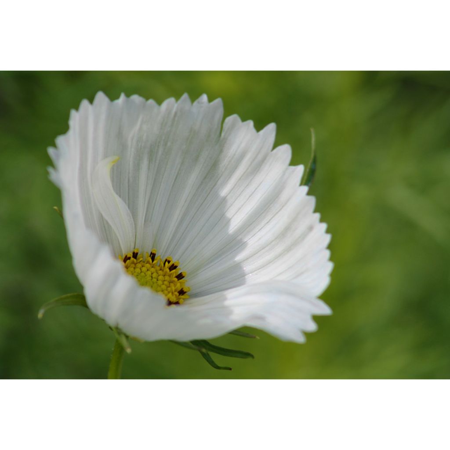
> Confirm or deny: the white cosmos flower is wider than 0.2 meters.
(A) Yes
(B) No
(B) No
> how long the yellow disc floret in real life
0.018 meters
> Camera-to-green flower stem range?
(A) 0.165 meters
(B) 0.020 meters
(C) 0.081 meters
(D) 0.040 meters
(A) 0.165 meters
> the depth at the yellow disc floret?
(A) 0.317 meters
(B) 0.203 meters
(B) 0.203 meters
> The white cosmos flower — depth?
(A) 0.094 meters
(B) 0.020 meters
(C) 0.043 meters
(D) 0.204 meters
(D) 0.204 meters
